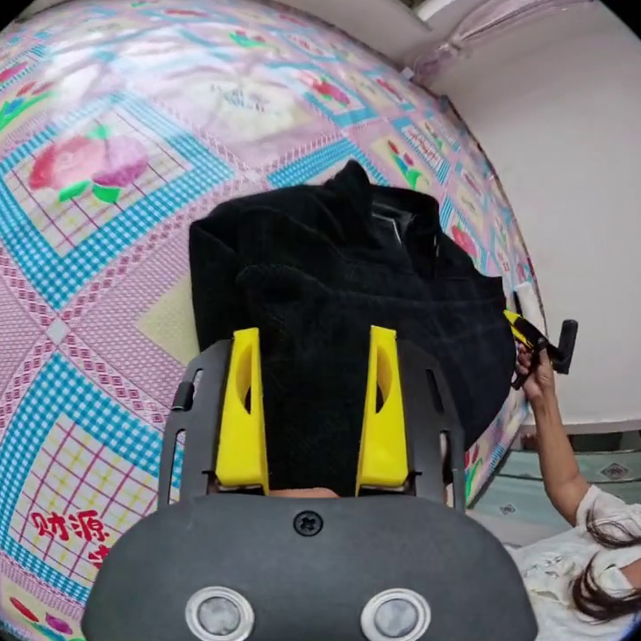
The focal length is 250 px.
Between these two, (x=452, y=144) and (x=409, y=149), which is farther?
(x=452, y=144)

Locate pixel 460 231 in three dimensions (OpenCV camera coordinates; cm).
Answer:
(33.3, -21.6, 51.5)

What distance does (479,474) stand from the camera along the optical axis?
0.40 meters

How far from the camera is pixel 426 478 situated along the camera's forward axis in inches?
2.31

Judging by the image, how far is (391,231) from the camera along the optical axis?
1.015 ft

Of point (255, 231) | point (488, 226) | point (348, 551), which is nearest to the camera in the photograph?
point (348, 551)

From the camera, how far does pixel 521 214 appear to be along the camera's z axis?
91.5 centimetres

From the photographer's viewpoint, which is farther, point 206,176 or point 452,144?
point 452,144

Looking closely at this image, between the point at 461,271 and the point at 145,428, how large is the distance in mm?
480

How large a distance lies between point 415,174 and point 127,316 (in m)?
0.55

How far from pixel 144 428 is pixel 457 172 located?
954 mm

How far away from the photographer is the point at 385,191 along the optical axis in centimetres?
32.4

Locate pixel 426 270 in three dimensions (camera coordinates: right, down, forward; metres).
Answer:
(0.151, -0.073, 0.332)

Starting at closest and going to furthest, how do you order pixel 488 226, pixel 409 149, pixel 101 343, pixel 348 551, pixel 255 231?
pixel 348 551 < pixel 101 343 < pixel 255 231 < pixel 409 149 < pixel 488 226

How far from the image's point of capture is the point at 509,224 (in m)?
0.92

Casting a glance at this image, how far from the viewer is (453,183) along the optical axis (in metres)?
0.59

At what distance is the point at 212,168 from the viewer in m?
0.21

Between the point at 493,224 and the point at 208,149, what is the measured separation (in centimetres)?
92.4

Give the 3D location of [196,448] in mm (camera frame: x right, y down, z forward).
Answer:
(-39, 39, 65)

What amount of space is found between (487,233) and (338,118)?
58.1cm

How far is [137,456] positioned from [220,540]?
156mm

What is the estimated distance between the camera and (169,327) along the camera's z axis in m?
0.17

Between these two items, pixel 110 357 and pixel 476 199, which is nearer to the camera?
pixel 110 357
